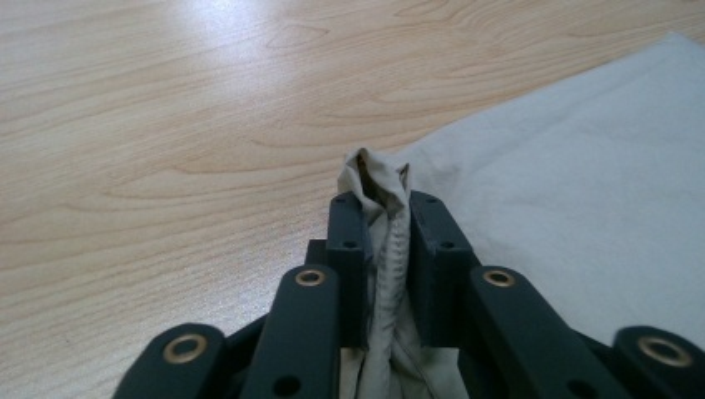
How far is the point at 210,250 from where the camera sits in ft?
0.375

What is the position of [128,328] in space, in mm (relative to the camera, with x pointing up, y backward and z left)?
(-36, -101, 63)

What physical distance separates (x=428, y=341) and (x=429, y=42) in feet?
0.485

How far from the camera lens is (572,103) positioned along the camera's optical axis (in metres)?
0.160

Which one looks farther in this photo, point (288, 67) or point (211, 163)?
point (288, 67)

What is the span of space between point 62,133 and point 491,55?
0.609 feet

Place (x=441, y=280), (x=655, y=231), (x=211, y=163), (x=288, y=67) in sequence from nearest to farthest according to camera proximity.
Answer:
(x=441, y=280) → (x=655, y=231) → (x=211, y=163) → (x=288, y=67)

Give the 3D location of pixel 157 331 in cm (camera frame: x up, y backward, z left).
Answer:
(-3.7, -10.1, 5.5)

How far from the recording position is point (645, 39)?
19.0 cm

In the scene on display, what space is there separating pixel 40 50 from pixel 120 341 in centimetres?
13.7

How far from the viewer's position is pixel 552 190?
111 millimetres

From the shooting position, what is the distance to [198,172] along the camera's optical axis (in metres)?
0.129

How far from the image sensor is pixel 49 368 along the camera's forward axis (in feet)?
0.311

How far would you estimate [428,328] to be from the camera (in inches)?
2.96

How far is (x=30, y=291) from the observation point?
104 mm

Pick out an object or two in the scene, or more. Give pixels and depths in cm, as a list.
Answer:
- cloth (584, 167): 11.8 cm

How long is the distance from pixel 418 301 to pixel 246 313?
0.053 m

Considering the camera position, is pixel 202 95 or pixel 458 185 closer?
pixel 458 185
